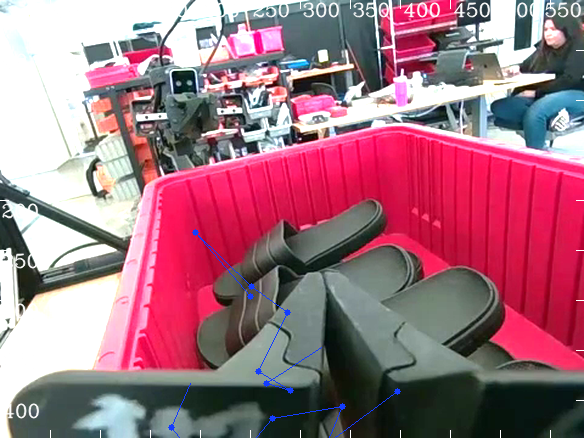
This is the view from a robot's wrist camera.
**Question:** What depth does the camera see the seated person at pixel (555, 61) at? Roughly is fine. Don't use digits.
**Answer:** two thousand eight hundred thirty-nine millimetres

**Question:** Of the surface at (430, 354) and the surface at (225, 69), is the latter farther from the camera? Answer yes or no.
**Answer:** yes

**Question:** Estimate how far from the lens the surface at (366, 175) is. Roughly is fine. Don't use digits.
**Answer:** six hundred sixty-eight millimetres

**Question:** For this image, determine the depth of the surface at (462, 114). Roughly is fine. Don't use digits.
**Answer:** three thousand one hundred thirty millimetres

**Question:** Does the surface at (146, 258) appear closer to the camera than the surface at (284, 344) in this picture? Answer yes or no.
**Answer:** no

